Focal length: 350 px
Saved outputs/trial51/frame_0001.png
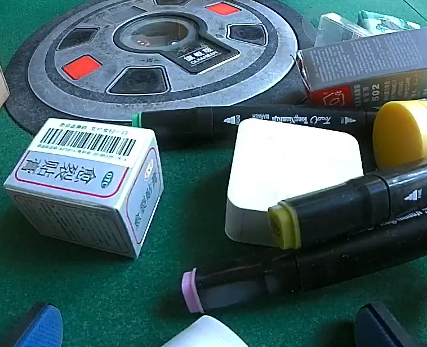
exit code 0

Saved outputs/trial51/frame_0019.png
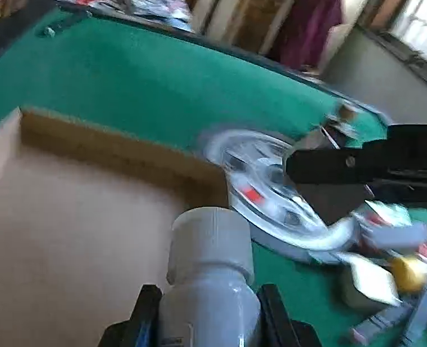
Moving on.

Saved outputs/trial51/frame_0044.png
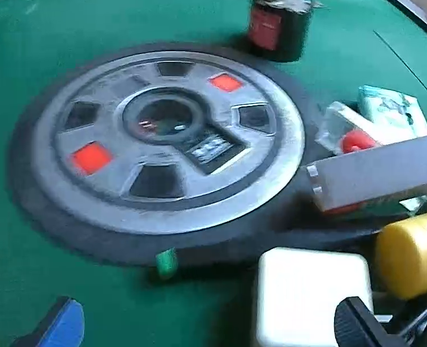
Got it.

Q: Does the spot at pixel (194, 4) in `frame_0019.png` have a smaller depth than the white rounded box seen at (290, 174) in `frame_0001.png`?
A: Nope.
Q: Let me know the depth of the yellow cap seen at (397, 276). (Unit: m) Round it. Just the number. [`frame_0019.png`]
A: 0.33
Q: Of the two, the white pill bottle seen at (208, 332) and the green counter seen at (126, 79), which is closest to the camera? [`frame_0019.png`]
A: white pill bottle
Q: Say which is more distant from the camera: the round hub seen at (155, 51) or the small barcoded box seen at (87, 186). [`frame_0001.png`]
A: round hub
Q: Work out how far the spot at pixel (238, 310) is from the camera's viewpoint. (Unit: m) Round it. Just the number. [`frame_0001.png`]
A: 0.11
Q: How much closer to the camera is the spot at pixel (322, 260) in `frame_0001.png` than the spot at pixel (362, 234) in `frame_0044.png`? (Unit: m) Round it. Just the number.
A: 0.06
